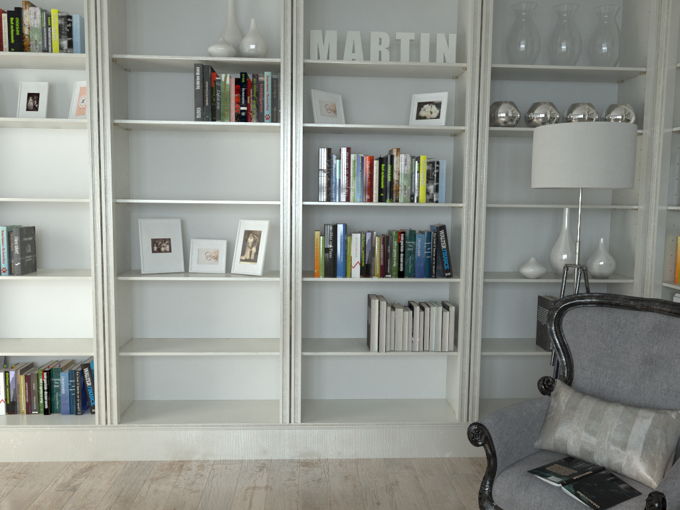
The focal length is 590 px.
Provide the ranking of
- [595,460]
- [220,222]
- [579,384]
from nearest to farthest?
[595,460]
[579,384]
[220,222]

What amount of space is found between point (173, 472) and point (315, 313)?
3.79ft

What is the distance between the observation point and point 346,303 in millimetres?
3519

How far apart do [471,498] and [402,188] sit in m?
1.59

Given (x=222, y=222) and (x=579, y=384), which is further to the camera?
(x=222, y=222)

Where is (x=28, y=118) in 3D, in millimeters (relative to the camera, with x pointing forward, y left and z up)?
(3005, 1591, 696)

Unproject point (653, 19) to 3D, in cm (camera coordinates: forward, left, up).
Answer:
(308, -164, 123)

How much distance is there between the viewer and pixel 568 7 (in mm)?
3228

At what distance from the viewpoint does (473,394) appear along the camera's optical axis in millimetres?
3227

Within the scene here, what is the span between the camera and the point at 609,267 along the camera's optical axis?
3.23 m

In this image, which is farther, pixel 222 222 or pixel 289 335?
pixel 222 222

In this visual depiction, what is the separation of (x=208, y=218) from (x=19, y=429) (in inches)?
59.0

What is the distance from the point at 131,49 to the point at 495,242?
2.38m

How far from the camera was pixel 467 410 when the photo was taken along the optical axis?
322 centimetres

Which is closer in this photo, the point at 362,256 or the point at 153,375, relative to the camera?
the point at 362,256

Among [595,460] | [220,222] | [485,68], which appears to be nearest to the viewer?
[595,460]

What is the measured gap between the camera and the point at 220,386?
353cm

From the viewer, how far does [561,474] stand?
6.94 ft

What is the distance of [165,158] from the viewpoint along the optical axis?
3383 mm

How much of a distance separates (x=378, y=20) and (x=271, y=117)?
0.89 metres

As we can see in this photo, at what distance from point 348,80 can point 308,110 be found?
0.94 ft

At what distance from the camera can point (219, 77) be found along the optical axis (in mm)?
3158

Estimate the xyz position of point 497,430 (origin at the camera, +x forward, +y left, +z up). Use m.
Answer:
(2.26, -0.60, -0.67)
